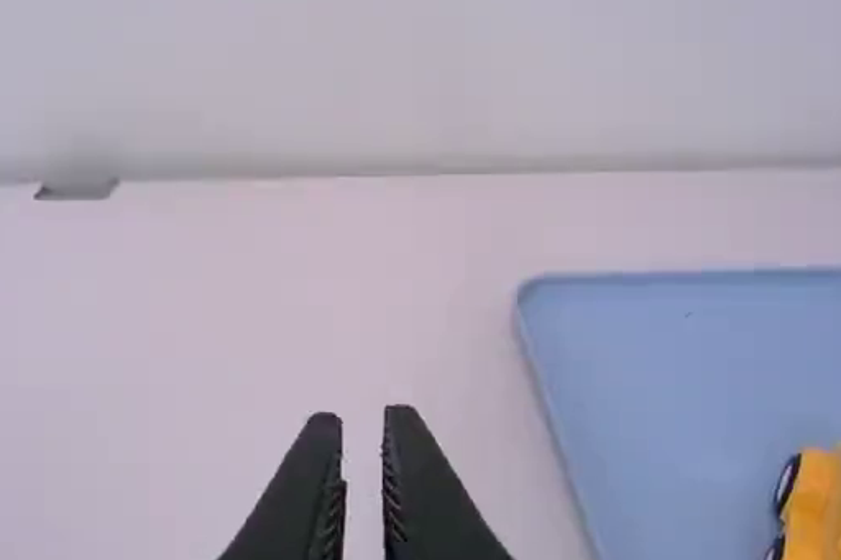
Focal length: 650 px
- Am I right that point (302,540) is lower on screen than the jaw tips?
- yes
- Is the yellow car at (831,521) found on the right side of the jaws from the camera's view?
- yes
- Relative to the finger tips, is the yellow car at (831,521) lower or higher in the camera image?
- lower
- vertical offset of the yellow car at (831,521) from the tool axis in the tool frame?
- down 14.9 cm
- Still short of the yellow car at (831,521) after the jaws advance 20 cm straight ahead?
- no
